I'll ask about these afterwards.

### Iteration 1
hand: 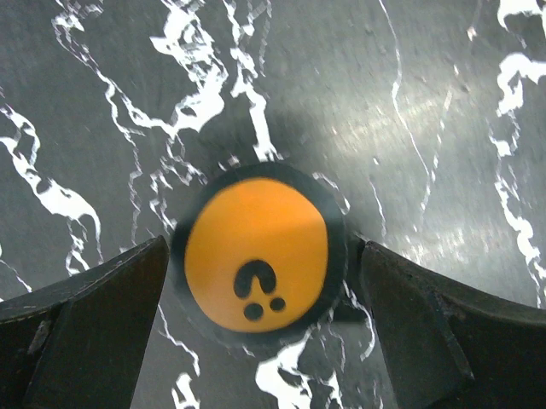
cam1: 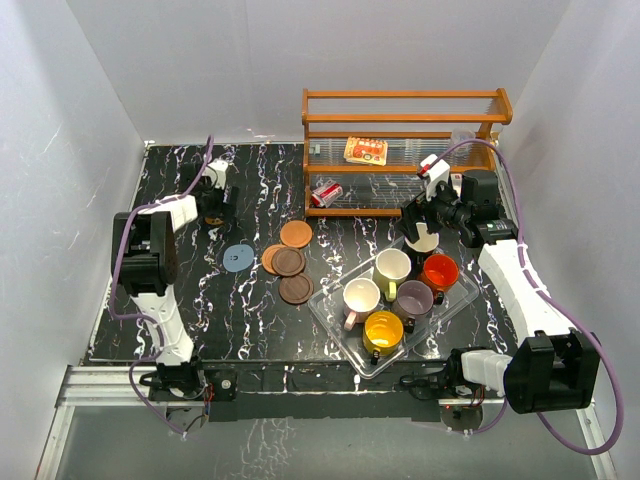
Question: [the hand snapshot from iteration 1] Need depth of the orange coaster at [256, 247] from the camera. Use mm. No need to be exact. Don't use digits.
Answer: one hundred fifty-five millimetres


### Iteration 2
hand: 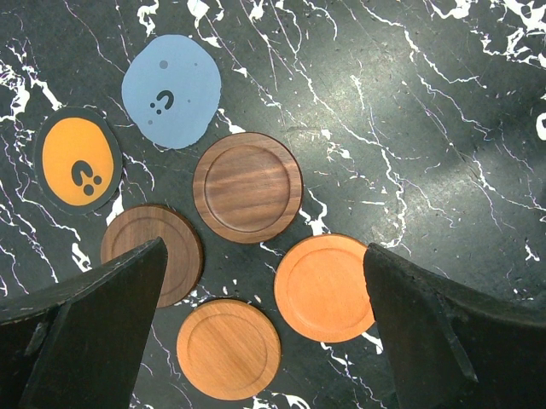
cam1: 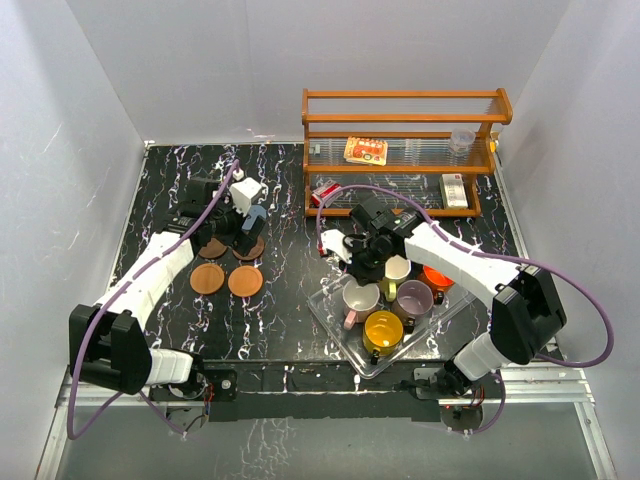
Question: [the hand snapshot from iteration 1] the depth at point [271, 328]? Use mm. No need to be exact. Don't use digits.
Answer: one hundred sixty-one millimetres

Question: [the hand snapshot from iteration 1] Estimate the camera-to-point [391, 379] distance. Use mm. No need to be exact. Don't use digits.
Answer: one hundred fourteen millimetres

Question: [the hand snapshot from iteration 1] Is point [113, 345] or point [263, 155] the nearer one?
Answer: point [113, 345]

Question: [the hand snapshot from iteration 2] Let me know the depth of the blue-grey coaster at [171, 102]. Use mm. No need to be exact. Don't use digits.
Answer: two hundred seventy-one millimetres

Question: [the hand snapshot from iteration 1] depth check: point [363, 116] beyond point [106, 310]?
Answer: yes

